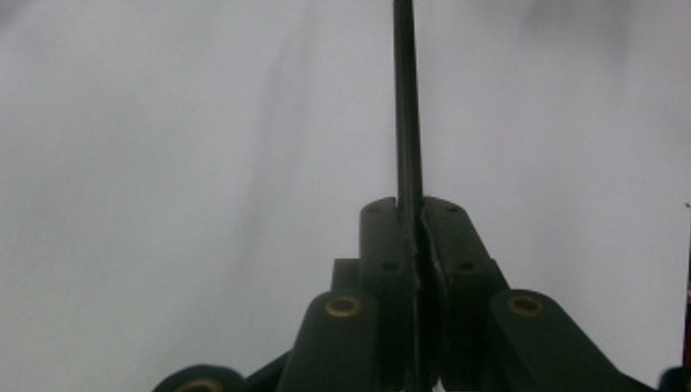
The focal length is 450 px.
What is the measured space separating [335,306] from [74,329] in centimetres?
10.7

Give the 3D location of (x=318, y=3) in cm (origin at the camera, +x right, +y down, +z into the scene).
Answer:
(-1.2, -8.8, 20.7)

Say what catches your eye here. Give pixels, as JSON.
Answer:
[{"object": "pen", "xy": [404, 95]}]

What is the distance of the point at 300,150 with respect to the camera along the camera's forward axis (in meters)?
0.173

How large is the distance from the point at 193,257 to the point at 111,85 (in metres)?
0.079

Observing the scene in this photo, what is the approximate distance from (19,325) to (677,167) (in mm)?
254

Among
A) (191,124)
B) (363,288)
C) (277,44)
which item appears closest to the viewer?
(363,288)

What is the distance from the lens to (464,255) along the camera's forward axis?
81 millimetres

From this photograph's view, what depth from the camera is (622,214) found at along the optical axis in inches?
6.85

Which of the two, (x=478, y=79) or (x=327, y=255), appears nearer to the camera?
(x=327, y=255)

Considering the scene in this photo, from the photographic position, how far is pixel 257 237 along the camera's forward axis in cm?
15.6

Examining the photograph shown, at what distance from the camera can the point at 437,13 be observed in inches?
8.37

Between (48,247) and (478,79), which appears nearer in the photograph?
(48,247)

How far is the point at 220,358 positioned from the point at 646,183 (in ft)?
0.593

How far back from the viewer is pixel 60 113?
0.555ft

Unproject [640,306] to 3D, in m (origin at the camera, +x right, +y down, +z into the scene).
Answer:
(0.110, 0.041, 0.158)

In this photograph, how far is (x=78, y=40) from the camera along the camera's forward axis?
184 mm

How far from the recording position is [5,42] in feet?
0.591
